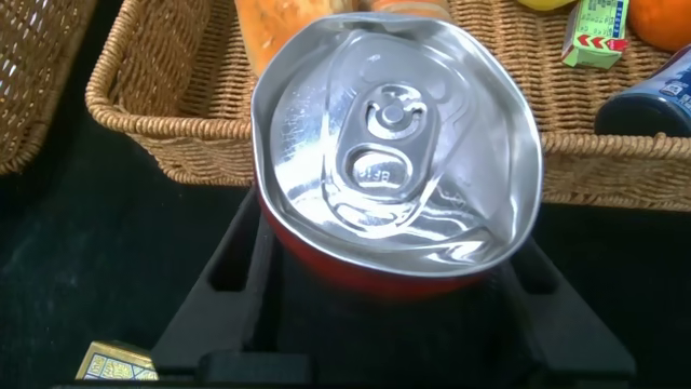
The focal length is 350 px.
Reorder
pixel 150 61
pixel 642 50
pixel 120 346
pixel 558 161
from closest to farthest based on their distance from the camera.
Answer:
pixel 558 161, pixel 120 346, pixel 150 61, pixel 642 50

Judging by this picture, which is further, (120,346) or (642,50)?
(642,50)

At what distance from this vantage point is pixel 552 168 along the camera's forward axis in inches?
6.54

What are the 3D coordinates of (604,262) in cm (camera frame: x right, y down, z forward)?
(14.2, 3.5, 18.9)

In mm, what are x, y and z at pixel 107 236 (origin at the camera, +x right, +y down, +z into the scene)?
(-148, 24, 218)

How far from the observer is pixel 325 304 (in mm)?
192

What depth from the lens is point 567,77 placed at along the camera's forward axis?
227mm

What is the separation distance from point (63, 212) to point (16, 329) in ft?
0.235

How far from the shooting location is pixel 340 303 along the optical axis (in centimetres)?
19.1

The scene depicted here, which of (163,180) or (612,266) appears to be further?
(163,180)

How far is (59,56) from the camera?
26.1 centimetres

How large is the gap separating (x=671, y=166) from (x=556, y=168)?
1.92 inches

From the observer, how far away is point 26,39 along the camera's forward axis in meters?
0.237

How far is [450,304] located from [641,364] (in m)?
0.093

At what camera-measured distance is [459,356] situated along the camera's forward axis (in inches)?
6.96

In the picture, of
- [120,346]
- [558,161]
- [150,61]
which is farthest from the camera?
[150,61]

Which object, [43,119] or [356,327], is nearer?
[356,327]

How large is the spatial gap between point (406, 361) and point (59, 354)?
0.630ft

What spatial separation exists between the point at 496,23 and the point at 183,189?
0.801 ft

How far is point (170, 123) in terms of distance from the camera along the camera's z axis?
16.3 centimetres

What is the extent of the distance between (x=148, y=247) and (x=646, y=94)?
0.281 metres

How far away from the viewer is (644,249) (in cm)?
18.9

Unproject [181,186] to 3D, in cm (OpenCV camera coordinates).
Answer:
(-10.4, -0.7, 22.6)
